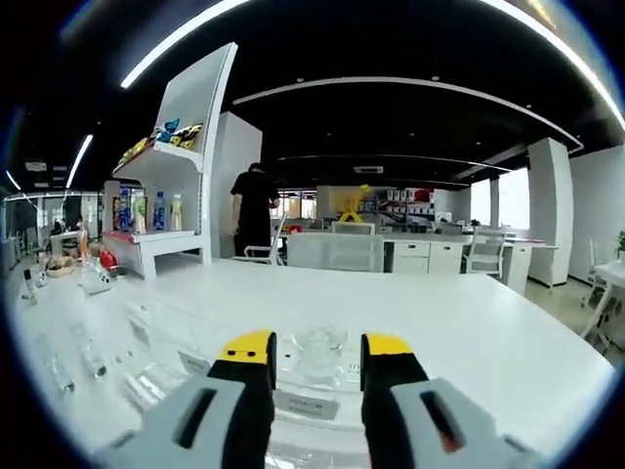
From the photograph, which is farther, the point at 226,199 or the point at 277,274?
the point at 226,199

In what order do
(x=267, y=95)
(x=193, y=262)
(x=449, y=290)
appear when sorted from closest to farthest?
(x=449, y=290) < (x=193, y=262) < (x=267, y=95)

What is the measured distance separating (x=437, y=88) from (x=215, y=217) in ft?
11.883

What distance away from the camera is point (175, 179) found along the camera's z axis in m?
0.855

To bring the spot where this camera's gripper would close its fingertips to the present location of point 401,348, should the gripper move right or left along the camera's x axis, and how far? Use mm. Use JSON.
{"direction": "right", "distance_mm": 28}

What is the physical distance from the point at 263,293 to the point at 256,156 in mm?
3310

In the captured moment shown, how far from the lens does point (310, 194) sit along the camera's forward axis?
570.7 centimetres

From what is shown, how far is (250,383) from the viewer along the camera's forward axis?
0.051 m

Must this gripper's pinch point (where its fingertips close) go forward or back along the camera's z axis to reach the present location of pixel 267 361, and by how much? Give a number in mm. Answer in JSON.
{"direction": "back", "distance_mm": 61}

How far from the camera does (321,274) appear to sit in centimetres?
83.4

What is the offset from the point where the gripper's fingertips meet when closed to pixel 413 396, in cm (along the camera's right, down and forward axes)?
(2.0, -0.1, -7.9)

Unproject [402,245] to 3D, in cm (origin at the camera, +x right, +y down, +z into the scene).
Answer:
(86.3, 11.1, 205.2)

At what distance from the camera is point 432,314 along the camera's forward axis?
1.463 ft

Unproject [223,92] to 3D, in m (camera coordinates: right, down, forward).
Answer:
(-0.542, -0.792, 0.843)

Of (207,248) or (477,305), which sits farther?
(207,248)

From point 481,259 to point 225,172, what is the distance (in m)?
3.489

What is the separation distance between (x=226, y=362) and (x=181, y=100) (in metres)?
1.512

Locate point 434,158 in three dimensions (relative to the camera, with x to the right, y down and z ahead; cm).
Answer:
(273.4, -184.8, 419.9)

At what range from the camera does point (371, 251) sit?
913mm

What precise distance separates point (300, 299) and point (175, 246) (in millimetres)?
595

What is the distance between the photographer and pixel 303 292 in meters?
0.621

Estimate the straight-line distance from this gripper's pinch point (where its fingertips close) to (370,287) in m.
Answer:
0.574

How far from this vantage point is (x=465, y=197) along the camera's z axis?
5173 mm

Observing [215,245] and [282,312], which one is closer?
[282,312]

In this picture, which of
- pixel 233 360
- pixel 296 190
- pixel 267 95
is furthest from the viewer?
pixel 296 190

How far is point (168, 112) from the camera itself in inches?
36.68

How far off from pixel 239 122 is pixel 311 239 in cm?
287.7
